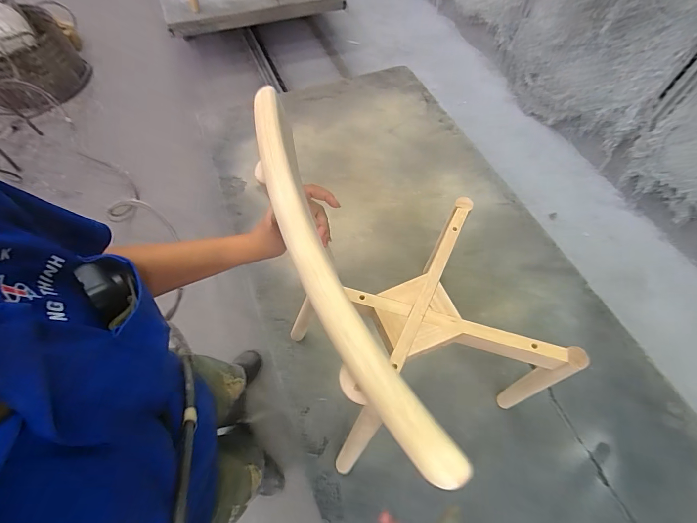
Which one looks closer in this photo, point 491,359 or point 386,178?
point 491,359

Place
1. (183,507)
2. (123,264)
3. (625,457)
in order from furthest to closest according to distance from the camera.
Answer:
(625,457) → (183,507) → (123,264)

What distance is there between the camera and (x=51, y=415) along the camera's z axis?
20.5 cm

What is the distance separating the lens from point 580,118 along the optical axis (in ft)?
6.186

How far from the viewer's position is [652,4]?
1470 millimetres

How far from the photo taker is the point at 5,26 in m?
1.723

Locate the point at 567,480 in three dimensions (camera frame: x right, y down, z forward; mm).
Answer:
(538, 538, 855)

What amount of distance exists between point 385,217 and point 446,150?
0.461 m

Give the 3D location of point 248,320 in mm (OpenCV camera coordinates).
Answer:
(-393, 231, 1377)

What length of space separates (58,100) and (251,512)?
2207 mm

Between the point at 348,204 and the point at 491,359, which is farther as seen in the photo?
the point at 348,204

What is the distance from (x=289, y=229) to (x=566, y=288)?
43.53 inches

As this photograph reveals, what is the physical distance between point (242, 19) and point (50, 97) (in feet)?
3.578

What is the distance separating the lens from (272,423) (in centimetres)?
126.7

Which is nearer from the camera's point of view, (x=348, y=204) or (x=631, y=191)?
(x=348, y=204)

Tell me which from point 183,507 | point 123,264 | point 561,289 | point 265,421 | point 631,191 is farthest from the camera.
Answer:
point 631,191

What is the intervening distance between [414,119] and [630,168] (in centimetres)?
110.4

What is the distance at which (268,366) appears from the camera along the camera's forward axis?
1336mm

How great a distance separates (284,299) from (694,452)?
46.30 inches

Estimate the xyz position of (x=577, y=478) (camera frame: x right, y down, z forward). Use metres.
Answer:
(0.563, 0.533, 0.857)

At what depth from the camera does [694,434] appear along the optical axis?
94.3cm

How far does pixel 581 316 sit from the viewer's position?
107.0 cm

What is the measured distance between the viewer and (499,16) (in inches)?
86.77
